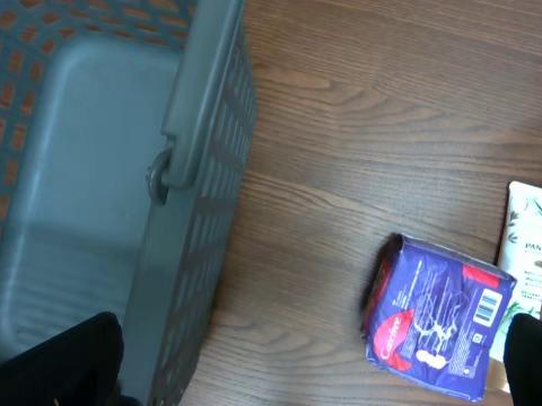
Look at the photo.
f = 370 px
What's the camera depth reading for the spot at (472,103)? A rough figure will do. 389 millimeters
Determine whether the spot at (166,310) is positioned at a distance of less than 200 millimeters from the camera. yes
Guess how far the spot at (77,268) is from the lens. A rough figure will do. 439 millimeters
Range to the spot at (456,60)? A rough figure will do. 393 millimeters
